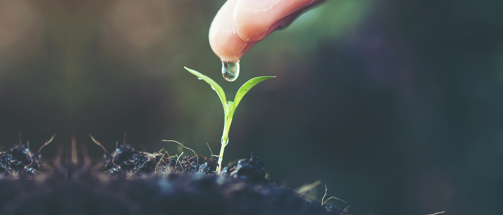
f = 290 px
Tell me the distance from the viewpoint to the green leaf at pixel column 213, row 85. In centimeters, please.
10 centimeters

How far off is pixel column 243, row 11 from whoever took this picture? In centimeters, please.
10 centimeters

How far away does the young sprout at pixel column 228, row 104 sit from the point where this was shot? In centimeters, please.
11 centimeters

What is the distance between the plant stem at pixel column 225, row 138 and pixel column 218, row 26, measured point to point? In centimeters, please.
4 centimeters

